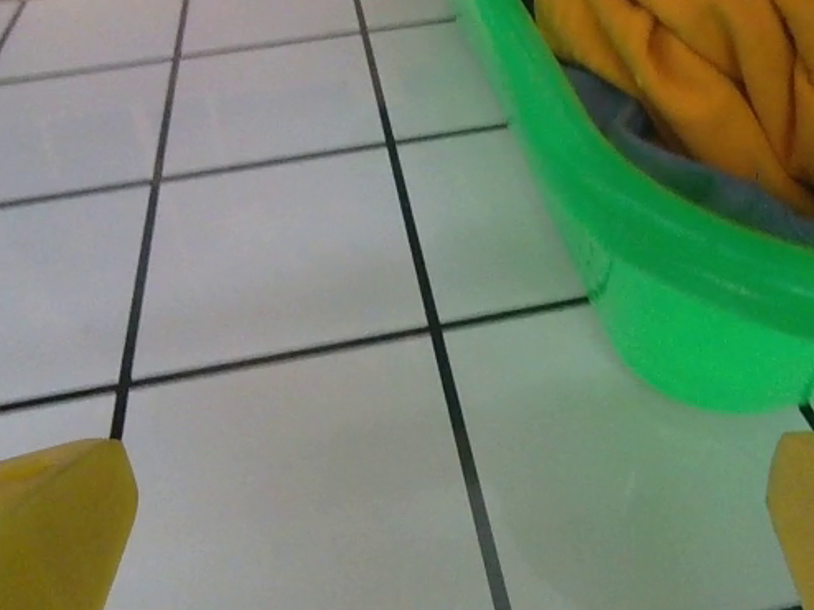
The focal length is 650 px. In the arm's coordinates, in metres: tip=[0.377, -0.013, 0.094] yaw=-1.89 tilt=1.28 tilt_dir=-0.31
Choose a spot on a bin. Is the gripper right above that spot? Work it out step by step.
Bin: at (686, 325)
Spot straight below the gripper: below the image
Offset right in the image ≈ 0.056 m
Offset up in the image ≈ 0.053 m
Image right, in the arm's axes = (cos(yaw), sin(yaw)) = (cos(-1.89), sin(-1.89)) = (-0.314, -0.949)
Image up, in the arm's axes = (-sin(yaw), cos(yaw)) = (0.949, -0.314)
Move = offset right × image right + offset up × image up = 0.056 × (-0.314, -0.949) + 0.053 × (0.949, -0.314) = (0.033, -0.070) m
Target = tip + move = (0.377, -0.013) + (0.033, -0.070) = (0.410, -0.083) m
Distance to move = √(0.033² + (-0.070)²) = 0.077 m
Lined up (within 0.02 m)? 0.077 ≥ 0.02, so no
